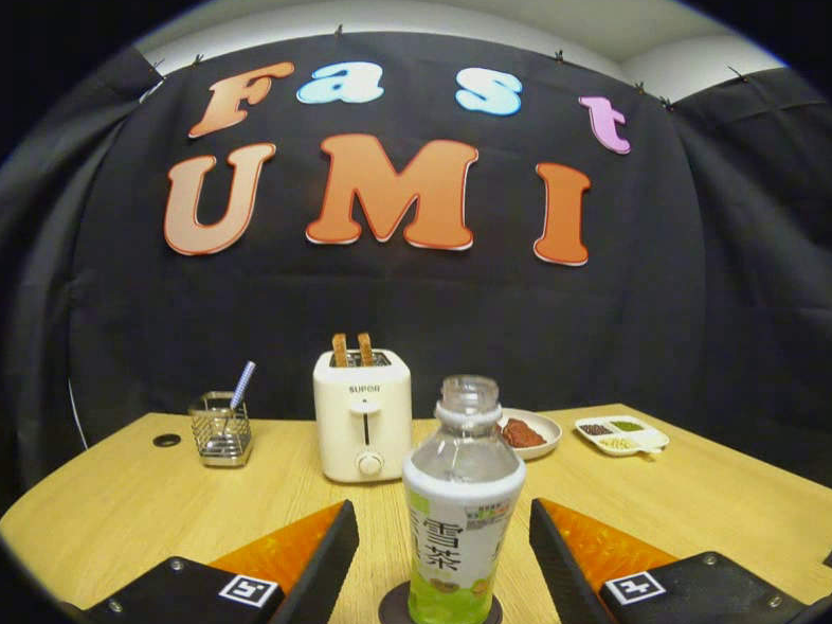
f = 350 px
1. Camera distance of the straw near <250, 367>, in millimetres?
About 462 mm from the camera.
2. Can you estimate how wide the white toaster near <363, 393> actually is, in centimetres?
Maybe 11.0 cm.
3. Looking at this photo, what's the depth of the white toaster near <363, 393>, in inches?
14.7 in from the camera.
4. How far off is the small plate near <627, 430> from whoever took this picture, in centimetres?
It's roughly 52.4 cm from the lens.
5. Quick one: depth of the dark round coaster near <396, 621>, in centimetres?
It's 16.1 cm away.
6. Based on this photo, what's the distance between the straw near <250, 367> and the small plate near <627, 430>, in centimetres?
It's about 61.7 cm.
